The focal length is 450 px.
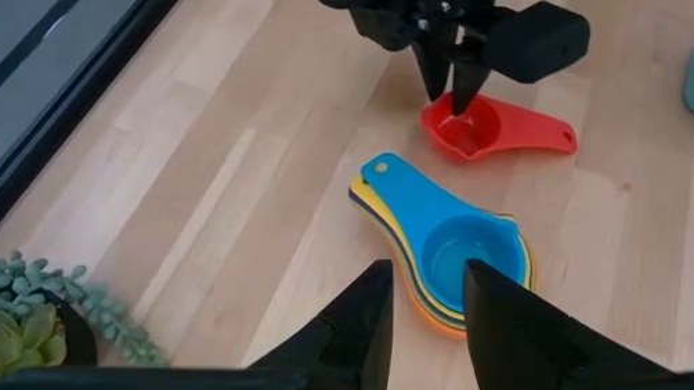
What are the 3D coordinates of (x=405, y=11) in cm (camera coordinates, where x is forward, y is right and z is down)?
(27.0, 3.6, -11.1)

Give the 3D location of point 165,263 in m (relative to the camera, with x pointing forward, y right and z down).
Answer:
(0.361, -0.141, 0.054)

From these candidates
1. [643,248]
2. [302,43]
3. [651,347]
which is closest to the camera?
[651,347]

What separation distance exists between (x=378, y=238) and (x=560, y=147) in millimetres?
170

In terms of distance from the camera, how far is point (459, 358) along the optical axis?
1.009 feet

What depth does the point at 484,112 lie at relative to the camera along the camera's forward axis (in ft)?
1.206

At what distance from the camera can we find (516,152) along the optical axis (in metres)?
0.374

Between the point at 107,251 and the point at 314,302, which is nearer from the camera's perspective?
the point at 314,302

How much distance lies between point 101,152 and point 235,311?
7.74 inches

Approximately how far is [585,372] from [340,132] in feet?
1.169

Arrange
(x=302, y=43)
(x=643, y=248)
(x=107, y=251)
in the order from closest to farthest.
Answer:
(x=643, y=248) < (x=107, y=251) < (x=302, y=43)

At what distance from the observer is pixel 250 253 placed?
0.358 metres

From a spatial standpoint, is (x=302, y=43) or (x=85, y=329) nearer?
(x=85, y=329)

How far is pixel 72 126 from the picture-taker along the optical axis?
1.391ft

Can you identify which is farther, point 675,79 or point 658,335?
point 675,79

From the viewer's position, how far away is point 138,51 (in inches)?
18.18

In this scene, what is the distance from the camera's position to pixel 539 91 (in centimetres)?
39.8

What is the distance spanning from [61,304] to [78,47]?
5.568 ft

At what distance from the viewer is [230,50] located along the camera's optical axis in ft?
1.487

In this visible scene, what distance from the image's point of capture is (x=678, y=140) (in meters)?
0.364

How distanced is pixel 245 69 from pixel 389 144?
0.534 feet

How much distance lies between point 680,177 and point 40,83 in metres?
1.874

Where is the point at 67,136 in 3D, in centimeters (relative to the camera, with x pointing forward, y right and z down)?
(42.1, -25.0, -5.3)
